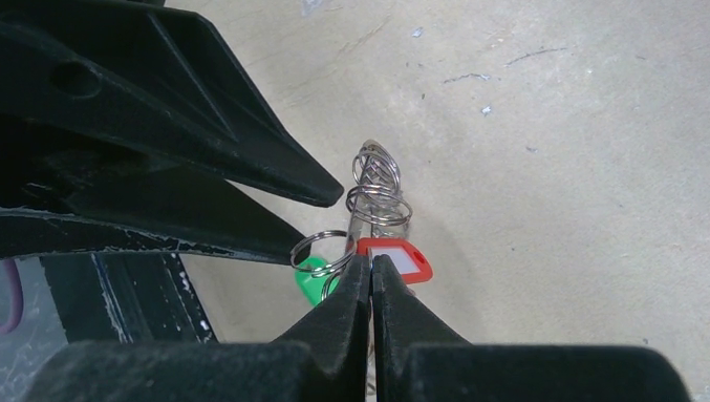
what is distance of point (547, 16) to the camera 0.269 metres.
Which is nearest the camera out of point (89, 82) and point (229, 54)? Point (89, 82).
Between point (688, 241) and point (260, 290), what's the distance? 0.251 metres.
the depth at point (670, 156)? 0.234 metres.
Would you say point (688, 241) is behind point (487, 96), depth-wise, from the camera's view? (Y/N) N.
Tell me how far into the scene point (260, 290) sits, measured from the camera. 0.304 metres.
